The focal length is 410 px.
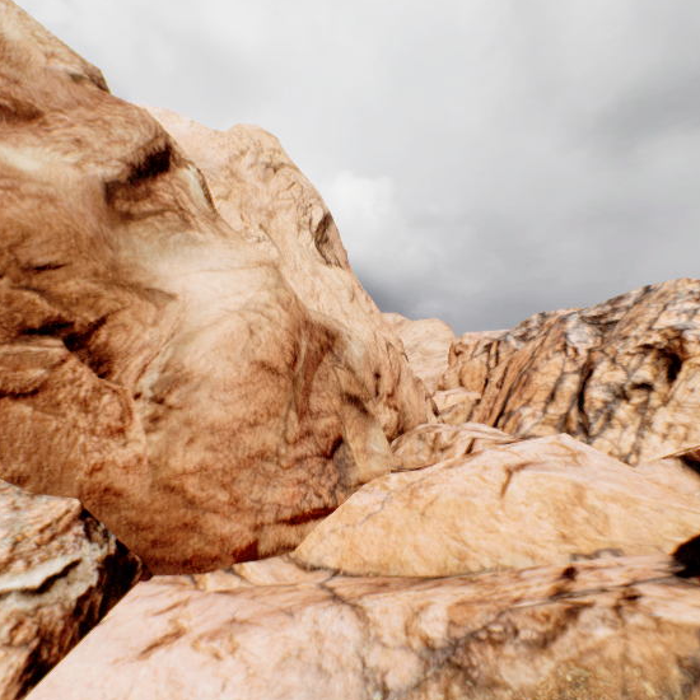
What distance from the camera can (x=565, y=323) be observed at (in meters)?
25.2

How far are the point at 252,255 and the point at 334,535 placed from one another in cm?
704

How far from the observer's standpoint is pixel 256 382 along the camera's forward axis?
8865mm

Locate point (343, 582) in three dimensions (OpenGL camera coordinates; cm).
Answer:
(-13, -453, -780)

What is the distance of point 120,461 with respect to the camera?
24.9 ft

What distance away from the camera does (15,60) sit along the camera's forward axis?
8.86 metres

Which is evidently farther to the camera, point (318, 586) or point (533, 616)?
point (318, 586)

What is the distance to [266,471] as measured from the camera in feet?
29.4

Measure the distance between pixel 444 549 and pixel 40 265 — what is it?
9.25 m

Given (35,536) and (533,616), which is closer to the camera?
(533,616)

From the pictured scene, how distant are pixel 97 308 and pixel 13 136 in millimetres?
3878

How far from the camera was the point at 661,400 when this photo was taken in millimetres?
17476

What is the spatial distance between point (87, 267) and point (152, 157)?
3.39 meters

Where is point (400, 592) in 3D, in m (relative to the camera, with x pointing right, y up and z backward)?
(0.84, -4.01, -6.59)

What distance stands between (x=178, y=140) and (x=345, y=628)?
66.5ft

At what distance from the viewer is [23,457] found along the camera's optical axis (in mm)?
7045

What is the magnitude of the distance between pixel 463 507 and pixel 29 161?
11282 millimetres

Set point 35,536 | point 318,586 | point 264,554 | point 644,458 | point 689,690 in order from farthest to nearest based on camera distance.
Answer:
point 644,458
point 264,554
point 318,586
point 35,536
point 689,690

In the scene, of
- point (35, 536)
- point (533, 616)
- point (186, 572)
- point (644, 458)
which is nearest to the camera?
point (533, 616)

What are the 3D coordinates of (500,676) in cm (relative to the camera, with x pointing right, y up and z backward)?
(167, -361, -434)

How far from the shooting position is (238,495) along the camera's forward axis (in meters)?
8.69

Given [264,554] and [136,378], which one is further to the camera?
[264,554]

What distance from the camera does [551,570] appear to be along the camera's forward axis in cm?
612
